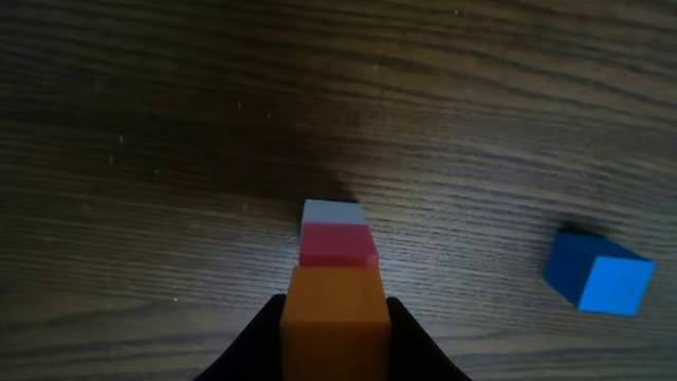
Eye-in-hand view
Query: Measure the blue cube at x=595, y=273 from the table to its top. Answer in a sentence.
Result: The blue cube at x=595, y=273 stands 2.6 centimetres high.
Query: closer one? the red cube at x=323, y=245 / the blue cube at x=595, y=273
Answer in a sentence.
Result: Checking the red cube at x=323, y=245 against the blue cube at x=595, y=273, the one with less depth is the red cube.
